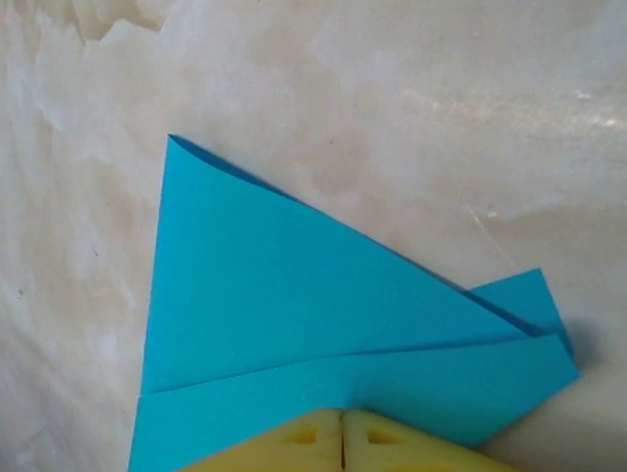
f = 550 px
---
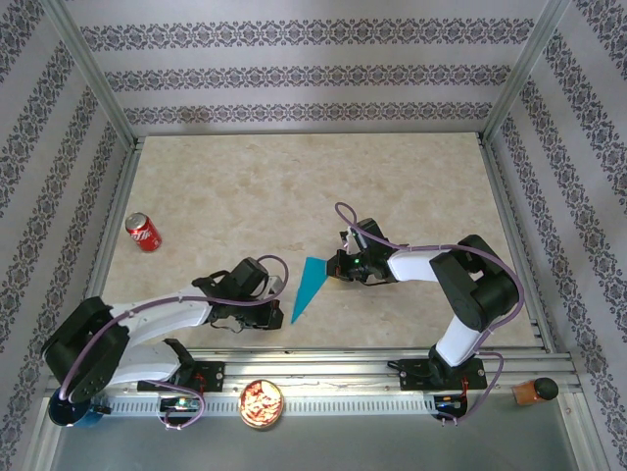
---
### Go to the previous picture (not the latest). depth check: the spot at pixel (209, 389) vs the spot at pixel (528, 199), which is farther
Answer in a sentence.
It would be the spot at pixel (209, 389).

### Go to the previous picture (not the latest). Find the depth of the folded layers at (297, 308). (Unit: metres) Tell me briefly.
0.097m or so.

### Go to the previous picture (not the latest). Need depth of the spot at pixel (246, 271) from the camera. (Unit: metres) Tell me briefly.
Around 0.105m.

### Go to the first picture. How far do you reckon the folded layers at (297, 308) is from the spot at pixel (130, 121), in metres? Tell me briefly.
About 0.064m apart.

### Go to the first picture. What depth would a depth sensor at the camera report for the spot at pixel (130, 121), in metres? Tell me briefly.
Around 0.129m.

